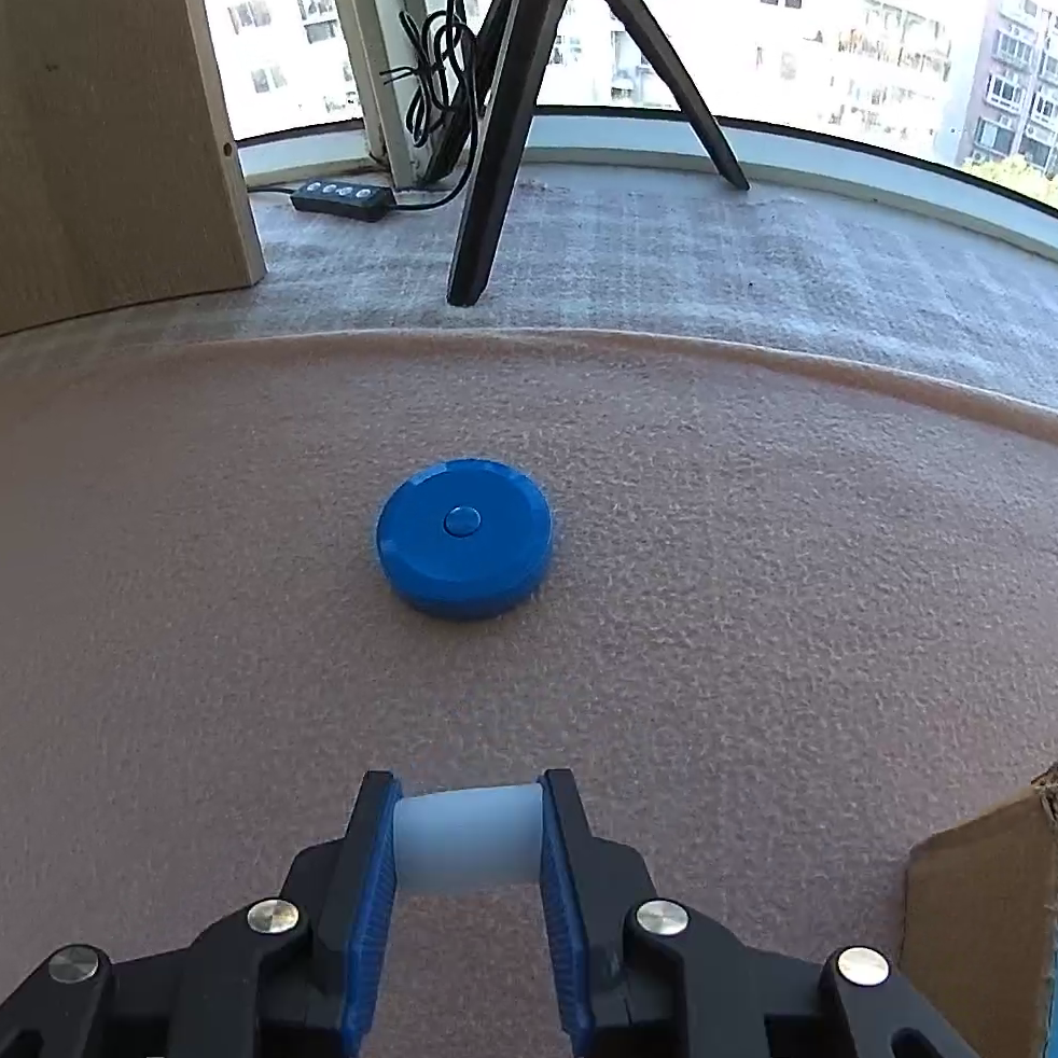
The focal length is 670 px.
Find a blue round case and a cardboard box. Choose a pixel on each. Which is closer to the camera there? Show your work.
Blue round case: pixel (465, 552), depth ≈ 18.0 cm
Cardboard box: pixel (991, 864), depth ≈ 9.3 cm
Compare the depths: 9.3 < 18.0
Closer to the camera: cardboard box
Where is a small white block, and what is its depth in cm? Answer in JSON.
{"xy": [465, 837], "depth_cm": 11.2}
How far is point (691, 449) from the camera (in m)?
0.204
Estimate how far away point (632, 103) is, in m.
0.306
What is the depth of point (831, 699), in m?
0.159
